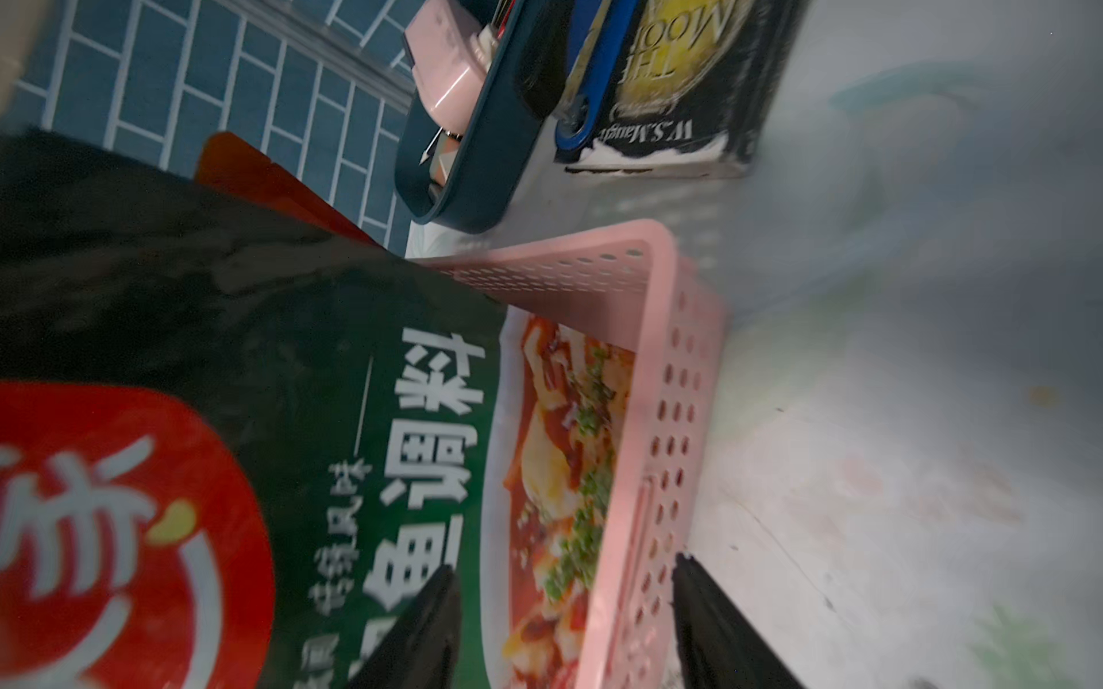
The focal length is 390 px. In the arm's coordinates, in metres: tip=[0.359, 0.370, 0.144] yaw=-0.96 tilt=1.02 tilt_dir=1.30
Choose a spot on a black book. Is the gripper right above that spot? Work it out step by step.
Black book: at (686, 78)
Spot straight below the gripper: (756, 526)
Offset right in the picture: about 0.000 m
Offset up in the picture: about 0.223 m
Picture right, in the arm's axes = (cos(yaw), sin(yaw)) = (cos(-0.96), sin(-0.96)) = (0.574, -0.819)
Picture up, in the arm's axes = (-sin(yaw), cos(yaw)) = (0.819, 0.574)
Move = offset right * picture right + offset up * picture up = 0.000 * (0.574, -0.819) + 0.223 * (0.819, 0.574) = (0.183, 0.128) m
Target = tip + move = (0.359, 0.370) + (0.183, 0.128) = (0.542, 0.498) m
Distance to move = sqrt(0.183^2 + 0.128^2) = 0.223 m
Lined up (within 0.02 m)? 0.223 >= 0.02, so no
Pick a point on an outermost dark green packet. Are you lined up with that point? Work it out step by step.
Outermost dark green packet: at (357, 418)
Spot straight below the gripper: (756, 526)
Offset right in the picture: about -0.046 m
Offset up in the picture: about 0.037 m
Picture right, in the arm's axes = (cos(yaw), sin(yaw)) = (cos(-0.96), sin(-0.96)) = (0.574, -0.819)
Picture up, in the arm's axes = (-sin(yaw), cos(yaw)) = (0.819, 0.574)
Move = offset right * picture right + offset up * picture up = -0.046 * (0.574, -0.819) + 0.037 * (0.819, 0.574) = (0.004, 0.059) m
Target = tip + move = (0.359, 0.370) + (0.004, 0.059) = (0.363, 0.429) m
Distance to move = sqrt(0.004^2 + 0.059^2) = 0.059 m
Lined up (within 0.02 m)? 0.059 >= 0.02, so no
